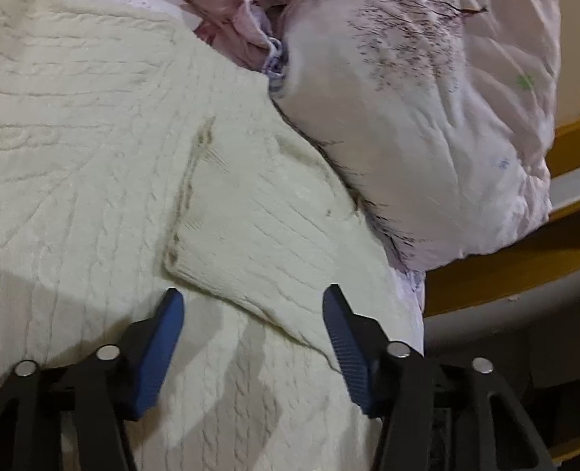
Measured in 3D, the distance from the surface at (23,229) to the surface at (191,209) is 7.8 cm.
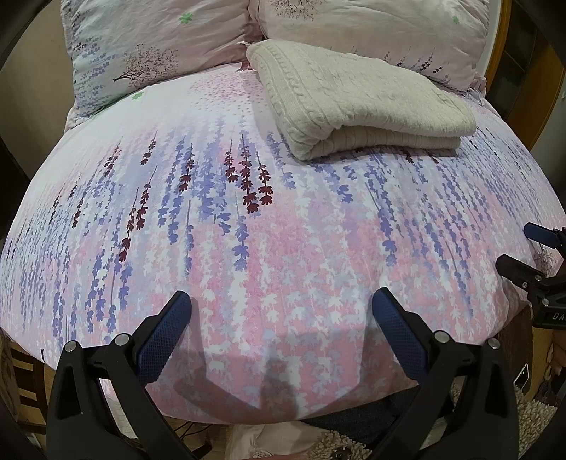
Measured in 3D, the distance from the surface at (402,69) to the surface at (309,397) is 36.5 cm.
